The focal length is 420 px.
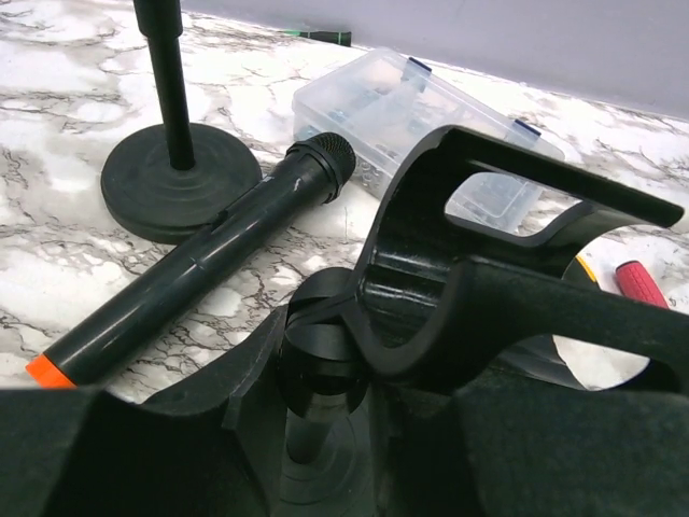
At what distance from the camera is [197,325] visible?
25.7cm

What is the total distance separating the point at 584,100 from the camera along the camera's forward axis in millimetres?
512

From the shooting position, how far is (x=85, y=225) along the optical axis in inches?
11.07

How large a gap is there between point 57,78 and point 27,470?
434mm

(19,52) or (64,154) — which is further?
(19,52)

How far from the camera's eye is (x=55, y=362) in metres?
0.20

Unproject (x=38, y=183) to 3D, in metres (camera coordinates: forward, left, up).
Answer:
(0.293, 0.218, 0.056)

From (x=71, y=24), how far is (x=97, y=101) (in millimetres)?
124

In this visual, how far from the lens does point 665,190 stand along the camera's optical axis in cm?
43.6

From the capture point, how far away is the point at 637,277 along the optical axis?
326 mm

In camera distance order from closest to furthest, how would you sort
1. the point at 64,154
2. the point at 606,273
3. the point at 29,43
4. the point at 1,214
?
the point at 1,214, the point at 64,154, the point at 606,273, the point at 29,43

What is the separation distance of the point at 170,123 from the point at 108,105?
0.429 feet

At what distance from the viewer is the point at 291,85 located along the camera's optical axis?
16.31 inches

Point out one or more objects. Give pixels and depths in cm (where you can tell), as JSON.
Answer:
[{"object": "black microphone", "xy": [205, 269], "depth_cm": 24.6}, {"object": "clear plastic compartment box", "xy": [431, 108]}]

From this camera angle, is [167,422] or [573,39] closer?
[167,422]

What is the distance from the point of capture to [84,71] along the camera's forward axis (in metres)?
0.37

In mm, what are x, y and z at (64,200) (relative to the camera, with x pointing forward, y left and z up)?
(289, 197, 44)

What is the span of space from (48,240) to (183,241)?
0.310 ft
